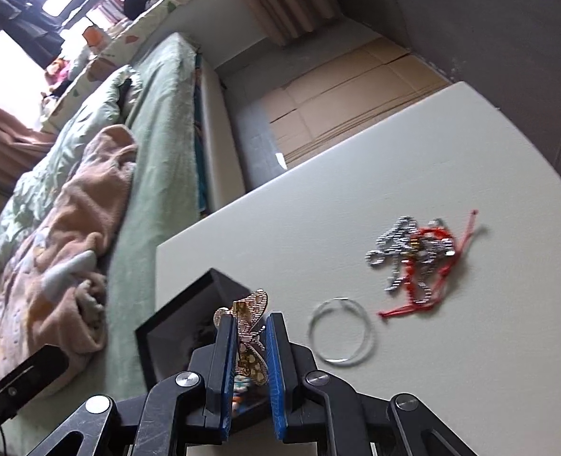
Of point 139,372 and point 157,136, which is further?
point 157,136

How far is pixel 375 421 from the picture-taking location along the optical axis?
0.06 metres

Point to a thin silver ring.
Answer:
(342,338)

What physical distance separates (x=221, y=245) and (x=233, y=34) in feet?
5.05

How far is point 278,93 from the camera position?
121.5 cm

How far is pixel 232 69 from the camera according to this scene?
1.52 metres

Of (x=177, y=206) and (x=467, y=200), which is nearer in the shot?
(x=467, y=200)

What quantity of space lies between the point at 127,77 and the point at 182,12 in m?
0.68

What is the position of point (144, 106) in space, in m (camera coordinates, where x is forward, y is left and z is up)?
(0.739, 0.386, 0.365)

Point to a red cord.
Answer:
(410,273)

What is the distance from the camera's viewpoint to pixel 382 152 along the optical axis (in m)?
0.27

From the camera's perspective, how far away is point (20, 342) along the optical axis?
35.6 cm

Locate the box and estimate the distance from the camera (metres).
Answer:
[172,330], 0.243 metres

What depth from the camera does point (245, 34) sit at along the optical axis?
137.9cm

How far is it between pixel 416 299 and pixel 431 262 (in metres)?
0.03

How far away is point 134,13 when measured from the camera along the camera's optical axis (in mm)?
1215

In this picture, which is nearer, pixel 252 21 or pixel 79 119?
pixel 79 119

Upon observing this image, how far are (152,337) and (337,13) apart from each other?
68.78 inches

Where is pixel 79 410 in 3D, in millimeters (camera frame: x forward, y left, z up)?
(51, 52, -47)

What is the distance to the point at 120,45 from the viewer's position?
1205mm
